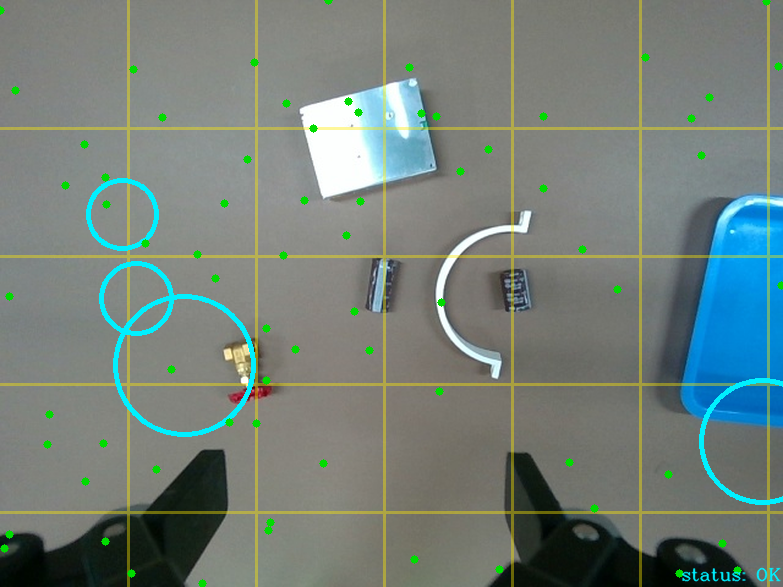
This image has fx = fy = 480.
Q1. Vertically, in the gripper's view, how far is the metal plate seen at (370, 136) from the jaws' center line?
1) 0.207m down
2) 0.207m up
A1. 2) 0.207m up

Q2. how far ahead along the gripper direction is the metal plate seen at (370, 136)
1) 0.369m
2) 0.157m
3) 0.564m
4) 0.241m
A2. 1) 0.369m

